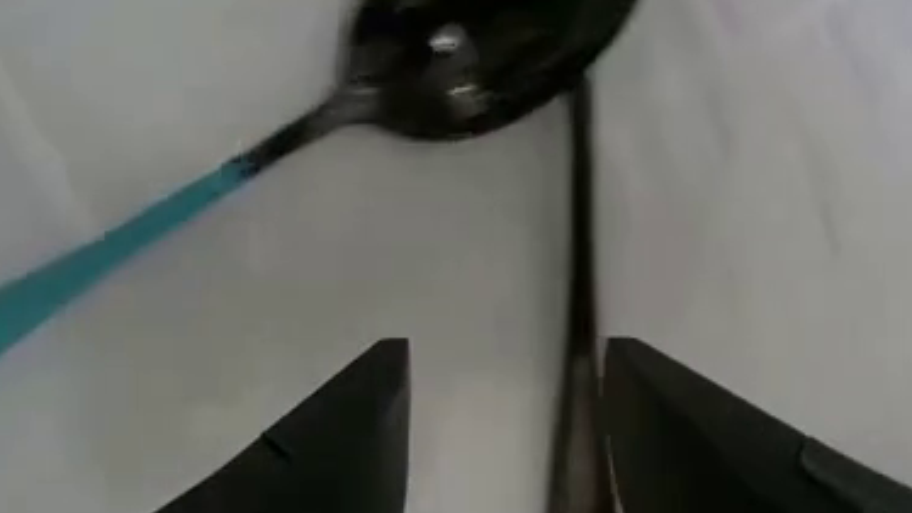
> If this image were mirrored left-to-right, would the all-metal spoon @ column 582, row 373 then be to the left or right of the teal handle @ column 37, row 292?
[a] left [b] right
a
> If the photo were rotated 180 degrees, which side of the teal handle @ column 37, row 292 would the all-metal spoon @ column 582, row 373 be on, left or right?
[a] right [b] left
b
